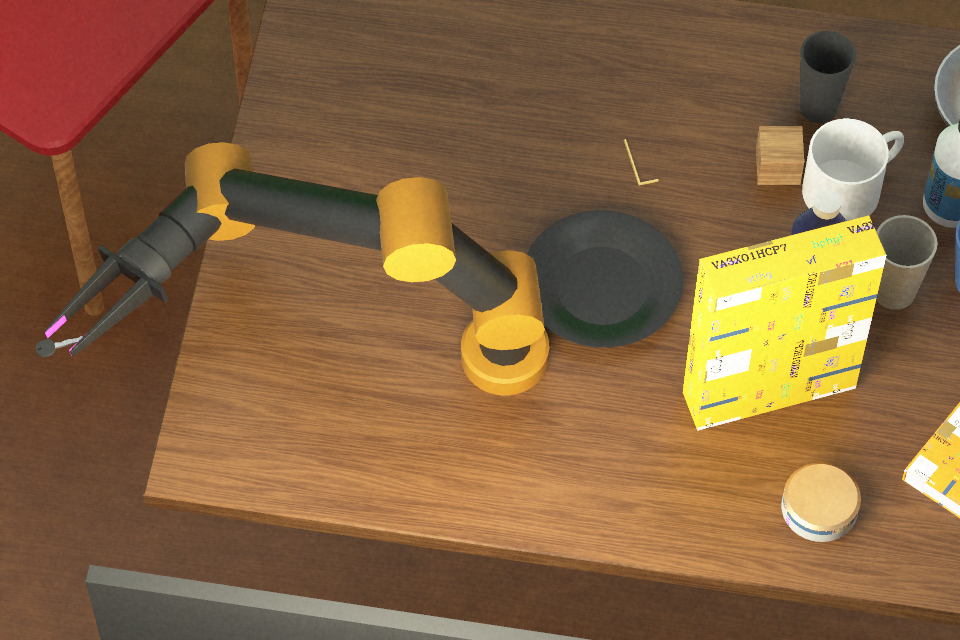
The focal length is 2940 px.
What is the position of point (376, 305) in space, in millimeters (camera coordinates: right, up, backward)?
(-120, 17, -3399)

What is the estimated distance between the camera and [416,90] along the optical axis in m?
3.553

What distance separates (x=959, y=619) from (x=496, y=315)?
0.605m

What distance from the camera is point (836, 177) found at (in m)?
3.485

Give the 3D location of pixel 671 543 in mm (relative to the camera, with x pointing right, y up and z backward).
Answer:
(211, -247, -3245)

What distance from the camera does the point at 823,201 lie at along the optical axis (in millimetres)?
3225

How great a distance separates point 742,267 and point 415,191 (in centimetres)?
35.2

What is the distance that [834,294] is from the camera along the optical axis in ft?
10.289

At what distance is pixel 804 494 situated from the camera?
3.237 meters

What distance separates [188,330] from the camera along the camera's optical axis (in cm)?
338.1

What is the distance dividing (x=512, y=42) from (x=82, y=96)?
72.1 cm

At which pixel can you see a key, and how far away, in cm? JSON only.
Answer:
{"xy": [50, 346], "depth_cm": 322.7}

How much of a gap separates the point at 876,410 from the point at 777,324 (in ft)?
0.782

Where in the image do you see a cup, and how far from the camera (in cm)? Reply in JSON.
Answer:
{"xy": [824, 74], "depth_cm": 343.0}

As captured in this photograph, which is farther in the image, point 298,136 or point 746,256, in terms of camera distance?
point 298,136

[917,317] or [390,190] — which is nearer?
[390,190]

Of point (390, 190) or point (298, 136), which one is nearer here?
point (390, 190)

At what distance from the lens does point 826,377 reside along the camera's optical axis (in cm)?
329.8

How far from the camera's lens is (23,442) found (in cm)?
426.2
